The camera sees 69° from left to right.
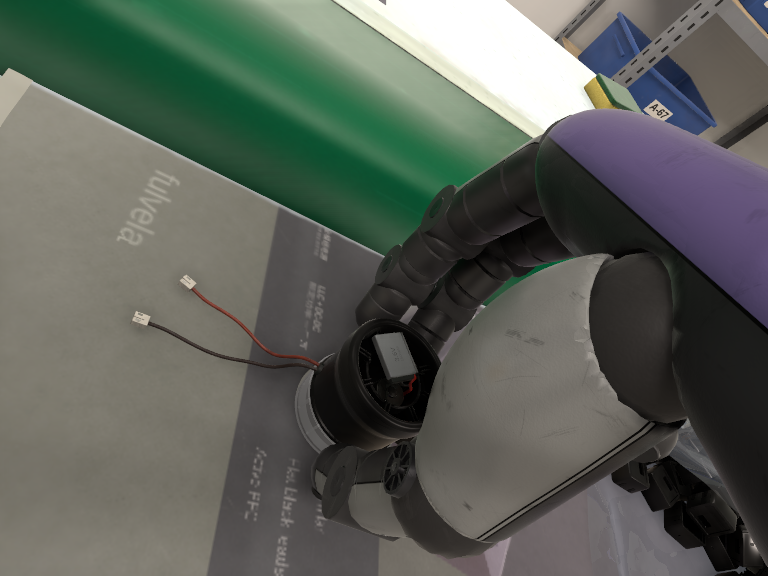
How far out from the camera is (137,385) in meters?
0.255

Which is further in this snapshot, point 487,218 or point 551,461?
point 487,218

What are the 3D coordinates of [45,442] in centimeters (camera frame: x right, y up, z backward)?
(-13.4, -6.1, -22.3)

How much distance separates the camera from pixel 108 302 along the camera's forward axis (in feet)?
0.874

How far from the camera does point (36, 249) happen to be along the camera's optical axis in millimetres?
259

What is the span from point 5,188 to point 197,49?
0.189 metres

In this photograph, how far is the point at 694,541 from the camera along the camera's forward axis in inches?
16.86

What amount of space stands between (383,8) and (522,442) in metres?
0.596

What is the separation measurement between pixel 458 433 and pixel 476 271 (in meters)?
0.164

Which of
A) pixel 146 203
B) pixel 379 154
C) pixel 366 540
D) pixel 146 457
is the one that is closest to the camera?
pixel 146 457

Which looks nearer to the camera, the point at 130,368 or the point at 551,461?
the point at 551,461

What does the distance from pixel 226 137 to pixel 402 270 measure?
16.7cm

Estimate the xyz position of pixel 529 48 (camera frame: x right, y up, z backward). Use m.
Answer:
(0.221, 0.364, -0.857)

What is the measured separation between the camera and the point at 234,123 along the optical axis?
385 millimetres

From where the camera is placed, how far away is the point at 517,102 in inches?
28.09

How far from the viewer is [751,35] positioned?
148.7 cm

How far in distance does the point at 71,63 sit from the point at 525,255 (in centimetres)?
28.2

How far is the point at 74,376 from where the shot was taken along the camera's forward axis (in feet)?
0.791

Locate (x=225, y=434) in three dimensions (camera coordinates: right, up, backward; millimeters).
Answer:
(-75, -70, -267)

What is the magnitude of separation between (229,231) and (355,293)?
0.291 ft

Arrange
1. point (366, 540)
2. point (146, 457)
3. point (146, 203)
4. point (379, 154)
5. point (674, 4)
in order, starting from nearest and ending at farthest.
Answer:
point (146, 457) → point (366, 540) → point (146, 203) → point (379, 154) → point (674, 4)

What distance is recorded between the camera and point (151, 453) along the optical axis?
9.59 inches

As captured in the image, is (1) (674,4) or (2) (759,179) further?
(1) (674,4)
